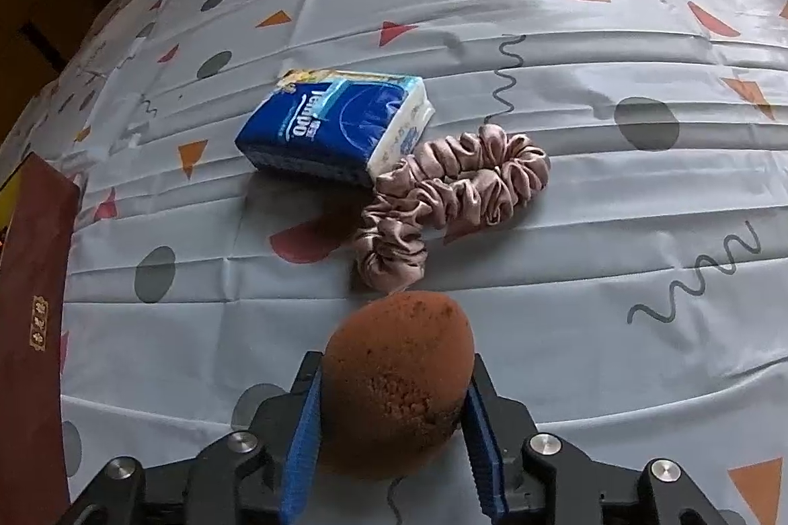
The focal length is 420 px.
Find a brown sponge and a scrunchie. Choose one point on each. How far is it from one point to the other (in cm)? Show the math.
Brown sponge: pixel (397, 386), depth ≈ 9.4 cm
Scrunchie: pixel (448, 196), depth ≈ 13.5 cm
Gap in the image plane ≈ 5.3 cm
Depth gap = 13.5 - 9.4 = 4.1 cm
Total distance = √(gap in the image plane² + depth gap²) = √(5.3² + 4.1²) = 6.7 cm
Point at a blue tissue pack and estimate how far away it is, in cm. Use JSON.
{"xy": [326, 130], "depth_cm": 15.7}
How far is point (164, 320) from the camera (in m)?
0.172
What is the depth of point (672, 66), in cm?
15.5
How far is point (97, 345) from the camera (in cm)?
17.7
